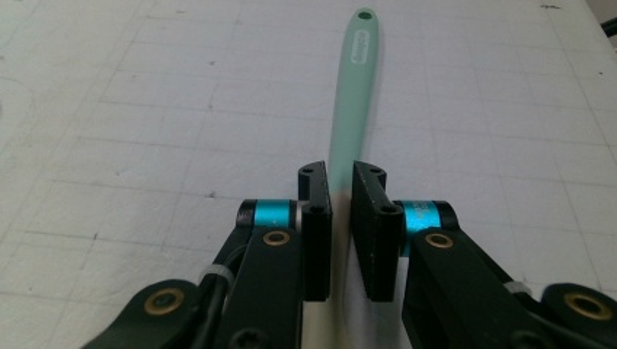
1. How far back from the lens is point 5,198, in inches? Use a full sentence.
The depth of point 5,198 is 4.4 in.
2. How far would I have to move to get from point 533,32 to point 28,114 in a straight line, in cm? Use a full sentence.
A string stretched from point 533,32 to point 28,114 would measure 25.1 cm.
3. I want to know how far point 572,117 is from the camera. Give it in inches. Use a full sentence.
Measured from the camera, point 572,117 is 5.5 in away.
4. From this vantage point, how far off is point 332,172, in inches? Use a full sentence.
Relative to the camera, point 332,172 sits at a depth of 4.4 in.
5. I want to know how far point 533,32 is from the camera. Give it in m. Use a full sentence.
The depth of point 533,32 is 0.171 m.
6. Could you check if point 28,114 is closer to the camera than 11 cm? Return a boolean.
false
